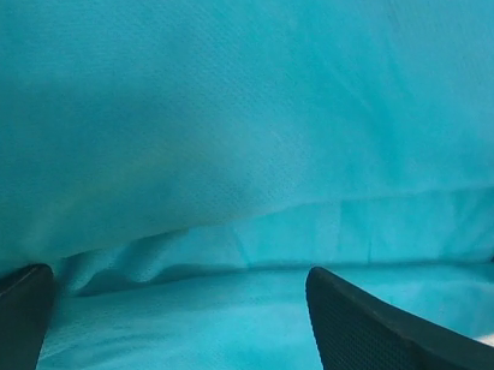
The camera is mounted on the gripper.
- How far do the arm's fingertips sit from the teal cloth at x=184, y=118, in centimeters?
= 5.0
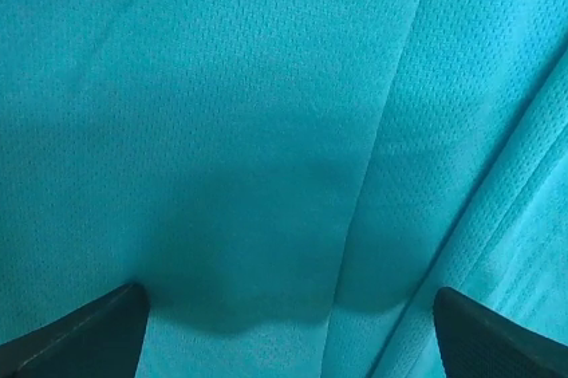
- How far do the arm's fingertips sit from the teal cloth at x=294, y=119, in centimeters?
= 5.3
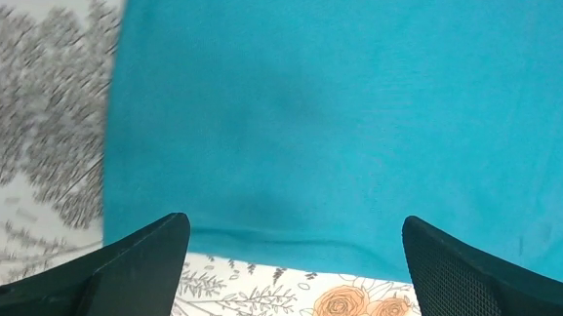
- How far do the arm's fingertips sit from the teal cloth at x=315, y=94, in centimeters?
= 7.2
